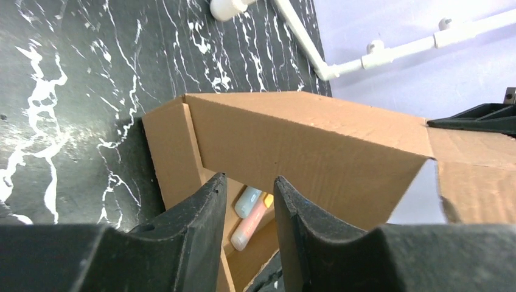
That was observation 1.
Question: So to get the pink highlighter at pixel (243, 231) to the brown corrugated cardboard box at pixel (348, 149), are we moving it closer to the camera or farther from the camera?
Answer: closer

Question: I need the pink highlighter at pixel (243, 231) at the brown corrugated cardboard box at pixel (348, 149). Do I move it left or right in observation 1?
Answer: right

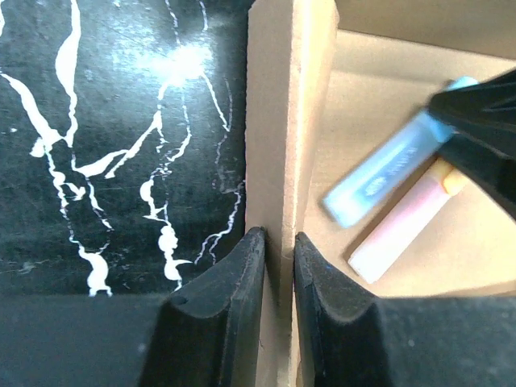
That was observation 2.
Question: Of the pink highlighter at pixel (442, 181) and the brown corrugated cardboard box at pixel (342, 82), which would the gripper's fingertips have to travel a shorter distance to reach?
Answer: the brown corrugated cardboard box

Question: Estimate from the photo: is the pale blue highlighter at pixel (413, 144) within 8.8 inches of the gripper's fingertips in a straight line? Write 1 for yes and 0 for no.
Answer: 1

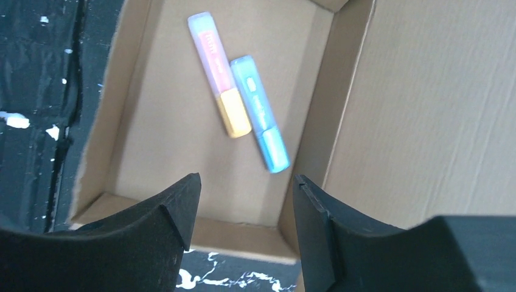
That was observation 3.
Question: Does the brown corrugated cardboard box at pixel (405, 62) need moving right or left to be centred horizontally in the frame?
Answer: left

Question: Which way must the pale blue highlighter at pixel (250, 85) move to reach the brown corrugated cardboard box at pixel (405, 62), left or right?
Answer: right

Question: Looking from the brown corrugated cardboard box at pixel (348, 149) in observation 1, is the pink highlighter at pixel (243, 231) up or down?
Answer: down

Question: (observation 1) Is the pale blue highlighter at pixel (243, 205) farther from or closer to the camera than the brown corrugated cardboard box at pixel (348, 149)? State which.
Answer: farther

